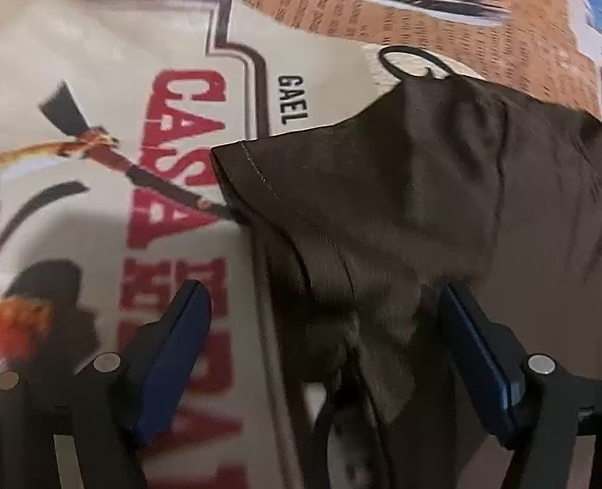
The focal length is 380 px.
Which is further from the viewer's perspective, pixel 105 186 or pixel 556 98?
pixel 556 98

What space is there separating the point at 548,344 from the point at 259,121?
0.520 ft

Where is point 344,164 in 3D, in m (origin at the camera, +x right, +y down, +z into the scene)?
(0.017, -0.032, 0.148)

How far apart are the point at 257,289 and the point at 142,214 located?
0.051m

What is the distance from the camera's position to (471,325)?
0.310 feet

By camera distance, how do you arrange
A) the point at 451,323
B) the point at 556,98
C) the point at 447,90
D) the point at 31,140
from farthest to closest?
1. the point at 556,98
2. the point at 447,90
3. the point at 31,140
4. the point at 451,323

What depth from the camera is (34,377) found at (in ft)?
0.286

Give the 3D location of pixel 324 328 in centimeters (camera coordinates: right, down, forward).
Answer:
(0.7, 2.7, 11.9)

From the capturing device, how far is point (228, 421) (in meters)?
0.101

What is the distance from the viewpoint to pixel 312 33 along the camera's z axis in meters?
0.193

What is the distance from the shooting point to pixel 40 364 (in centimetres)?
9.0

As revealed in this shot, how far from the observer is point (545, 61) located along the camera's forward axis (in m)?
0.206

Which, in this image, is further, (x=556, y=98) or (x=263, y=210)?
(x=556, y=98)

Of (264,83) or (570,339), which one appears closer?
(570,339)

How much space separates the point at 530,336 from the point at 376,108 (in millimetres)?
119

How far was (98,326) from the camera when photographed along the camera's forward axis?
104 millimetres

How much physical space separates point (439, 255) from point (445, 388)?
47 millimetres

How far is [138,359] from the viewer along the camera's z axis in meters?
0.081

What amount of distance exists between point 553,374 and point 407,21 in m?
0.216

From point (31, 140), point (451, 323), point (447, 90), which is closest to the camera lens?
point (451, 323)

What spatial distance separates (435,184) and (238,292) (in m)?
0.083

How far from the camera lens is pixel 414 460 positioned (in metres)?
0.095

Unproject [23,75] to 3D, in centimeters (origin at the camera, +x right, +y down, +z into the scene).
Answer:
(-13.2, -7.2, 12.9)
